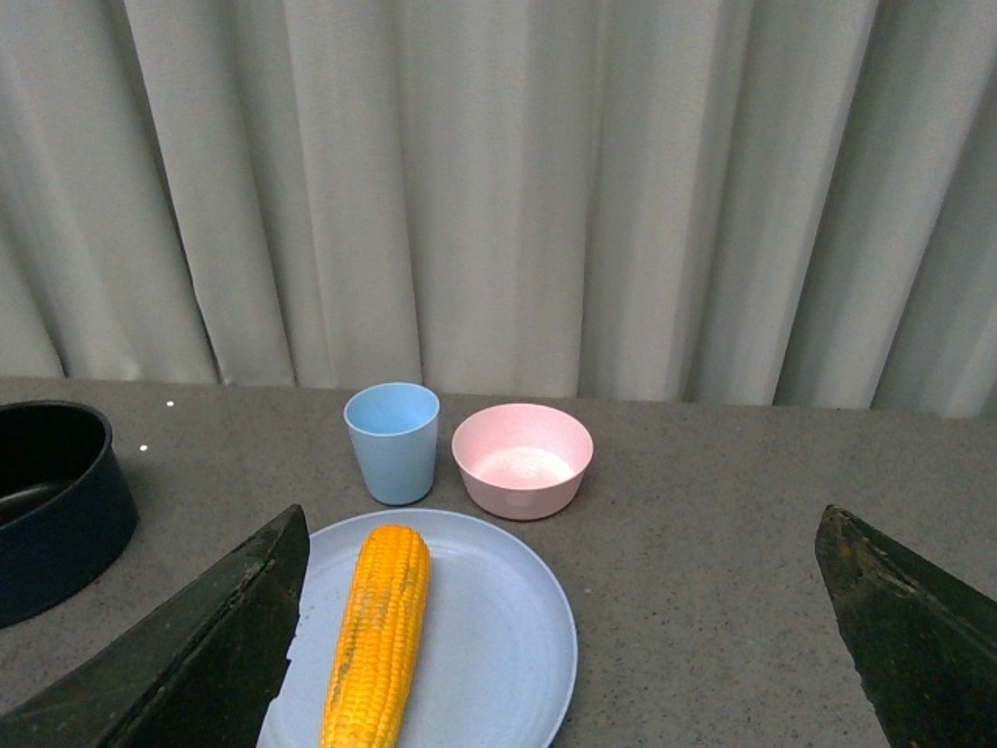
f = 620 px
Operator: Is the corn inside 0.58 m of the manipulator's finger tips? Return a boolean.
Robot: True
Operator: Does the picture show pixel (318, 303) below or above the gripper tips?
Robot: In the picture, pixel (318, 303) is above the gripper tips.
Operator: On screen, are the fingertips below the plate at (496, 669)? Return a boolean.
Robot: False.
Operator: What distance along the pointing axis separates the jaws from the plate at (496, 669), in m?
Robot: About 0.17 m, forward only.
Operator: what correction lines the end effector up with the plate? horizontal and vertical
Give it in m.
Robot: The move is 0.01 m to the left and 0.28 m down.
